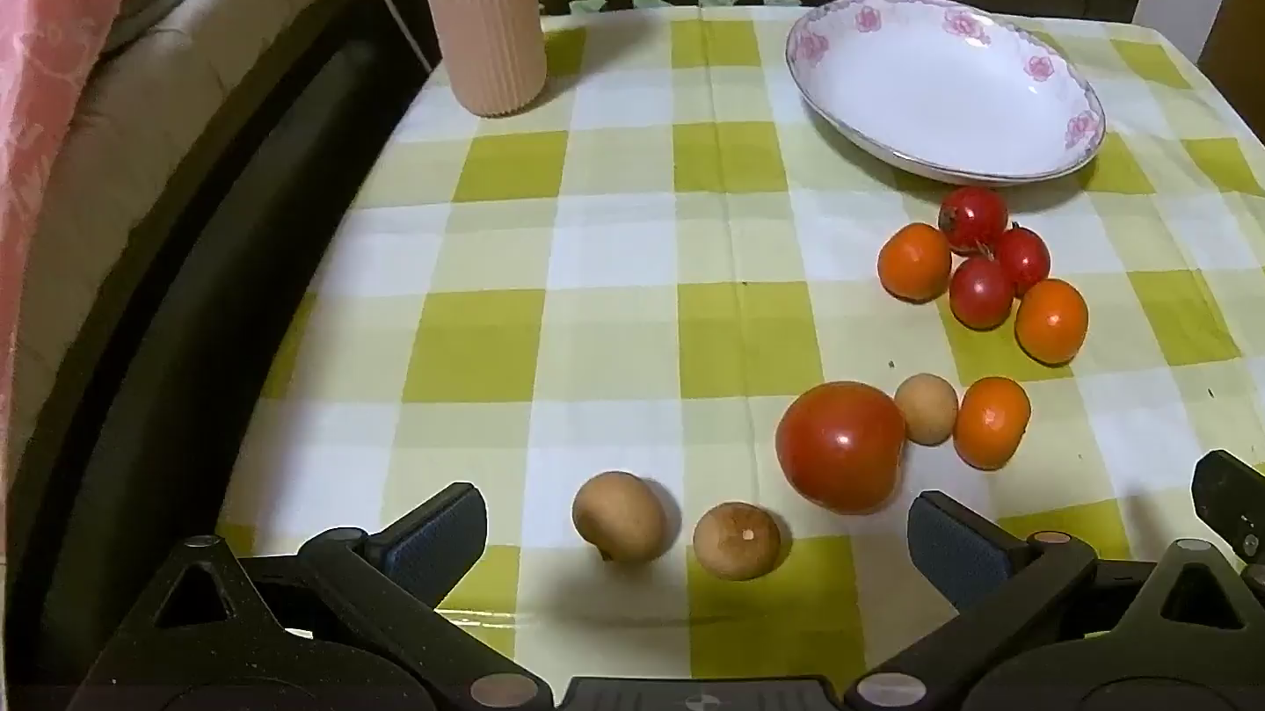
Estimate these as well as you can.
**If you measured both the big tomato at 842,434 and the small tan round fruit at 735,538, which would turn out narrower?
A. the big tomato B. the small tan round fruit**
B

**As the camera sees it, how much left or right, up or down, and forward or back does the orange mini citrus at 915,260 need to travel to get to the small tan round fruit at 735,538?
A. 3 in right, 4 in down, 3 in back B. 3 in right, 4 in up, 3 in back C. 3 in left, 4 in down, 3 in back D. 3 in left, 4 in up, 3 in back**
C

**To land on the orange mini citrus at 915,260, should the big tomato at 842,434 move up or down on screen?
A. up B. down**
A

